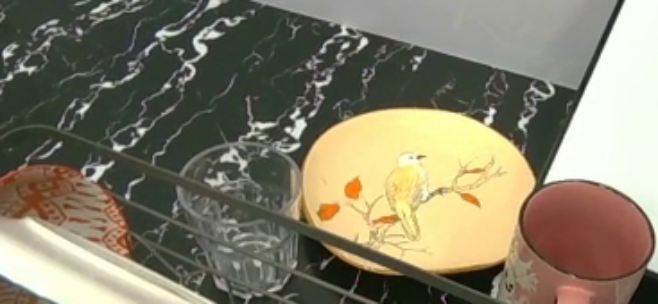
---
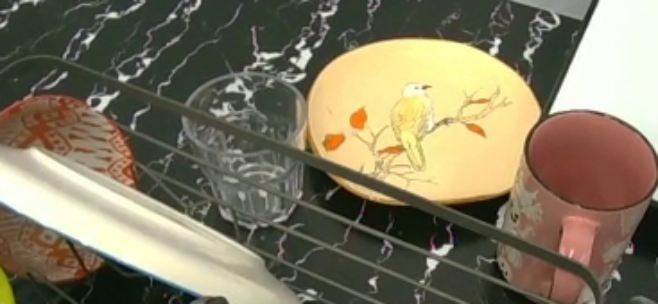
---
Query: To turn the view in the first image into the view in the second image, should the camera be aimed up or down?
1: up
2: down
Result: 2
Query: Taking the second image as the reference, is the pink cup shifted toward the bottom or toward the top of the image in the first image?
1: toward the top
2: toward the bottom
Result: 2
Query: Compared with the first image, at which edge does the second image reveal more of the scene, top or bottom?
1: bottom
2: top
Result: 1
